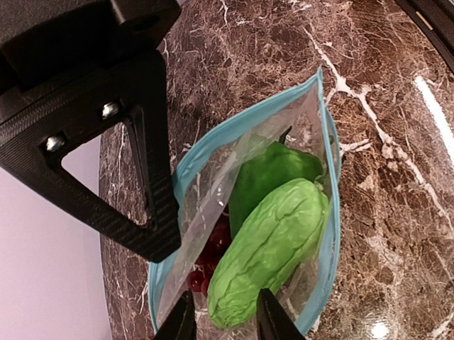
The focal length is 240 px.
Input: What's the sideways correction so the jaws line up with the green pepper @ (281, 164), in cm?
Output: About 3 cm right.
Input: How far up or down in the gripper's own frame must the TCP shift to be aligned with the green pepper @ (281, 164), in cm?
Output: Go 3 cm up.
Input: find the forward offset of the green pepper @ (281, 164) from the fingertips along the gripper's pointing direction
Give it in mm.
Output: Estimated 65 mm.
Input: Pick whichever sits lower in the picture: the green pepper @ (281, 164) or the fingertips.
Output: The fingertips are lower in the picture.
